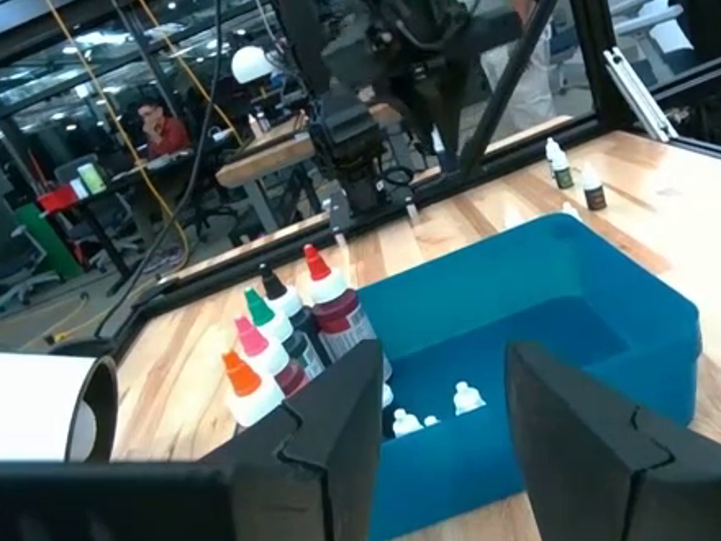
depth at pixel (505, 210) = 62.3 cm.
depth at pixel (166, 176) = 356.7 cm.
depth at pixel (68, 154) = 366.1 cm.
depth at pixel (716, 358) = 29.4 cm.
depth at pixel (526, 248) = 40.6 cm.
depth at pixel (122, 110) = 358.5 cm.
